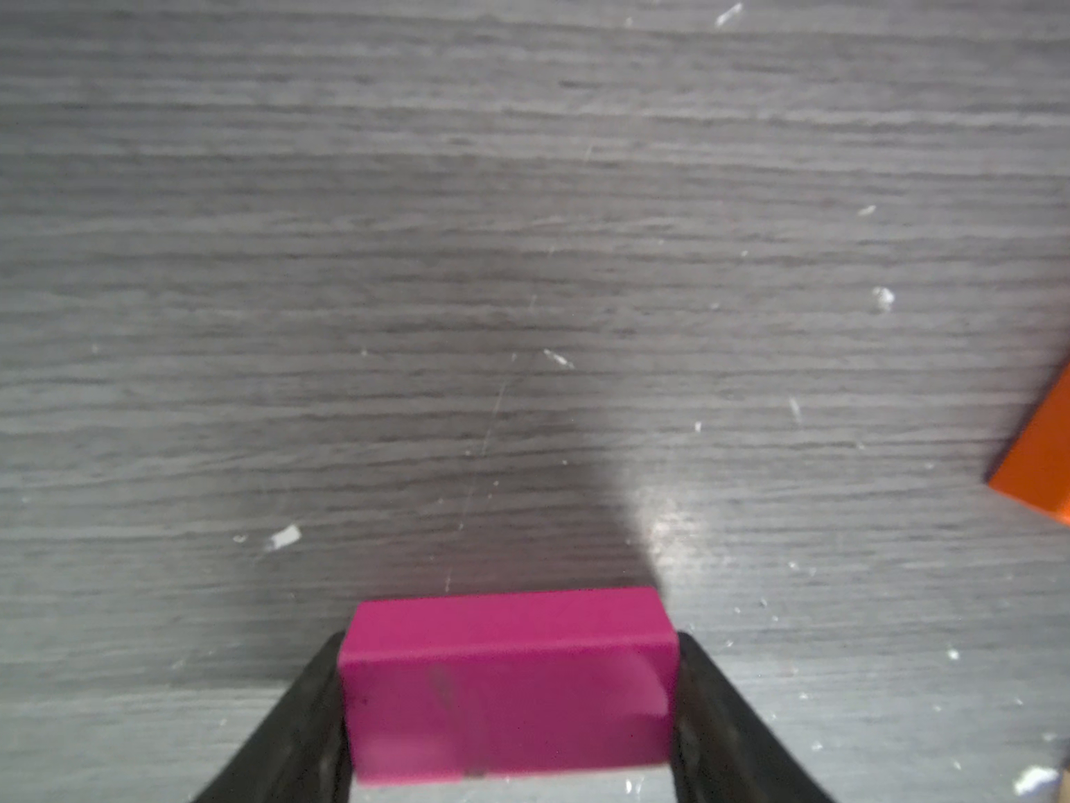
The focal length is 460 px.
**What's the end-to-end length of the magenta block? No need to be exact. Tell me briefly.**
Physically, the magenta block is about 0.06 meters in length.

